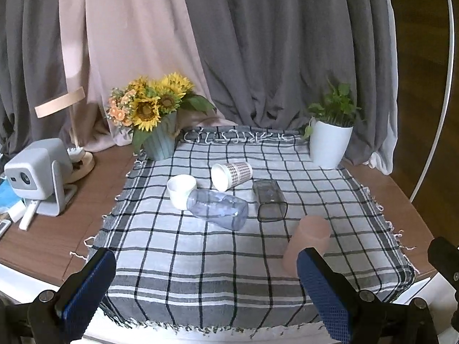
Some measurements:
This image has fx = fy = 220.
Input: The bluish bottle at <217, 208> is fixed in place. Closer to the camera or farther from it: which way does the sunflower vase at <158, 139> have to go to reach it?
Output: closer
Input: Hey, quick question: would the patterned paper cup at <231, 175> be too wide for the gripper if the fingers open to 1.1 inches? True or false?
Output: True
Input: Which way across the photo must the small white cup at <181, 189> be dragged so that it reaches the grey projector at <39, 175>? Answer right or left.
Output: left
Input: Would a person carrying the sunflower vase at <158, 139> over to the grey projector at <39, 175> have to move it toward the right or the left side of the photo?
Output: left
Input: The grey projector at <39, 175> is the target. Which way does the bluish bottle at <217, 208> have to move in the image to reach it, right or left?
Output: left
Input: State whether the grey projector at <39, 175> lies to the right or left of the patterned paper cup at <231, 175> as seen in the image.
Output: left
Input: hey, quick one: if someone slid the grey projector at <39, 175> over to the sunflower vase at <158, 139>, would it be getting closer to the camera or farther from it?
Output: farther
